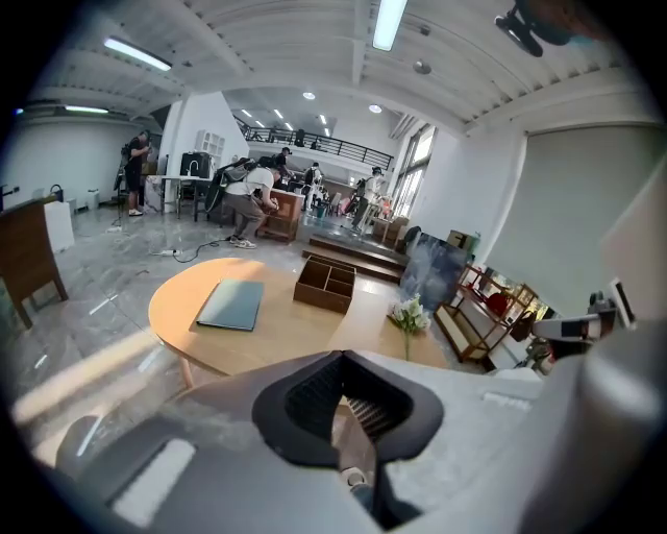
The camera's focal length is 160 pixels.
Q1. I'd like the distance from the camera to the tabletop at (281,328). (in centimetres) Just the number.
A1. 40.0

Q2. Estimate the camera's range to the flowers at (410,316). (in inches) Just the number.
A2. 20.4

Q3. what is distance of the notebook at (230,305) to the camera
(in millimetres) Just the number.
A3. 396

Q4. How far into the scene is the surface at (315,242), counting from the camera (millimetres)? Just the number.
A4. 2305

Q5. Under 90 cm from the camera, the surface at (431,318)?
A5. no

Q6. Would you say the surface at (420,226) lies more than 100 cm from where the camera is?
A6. yes

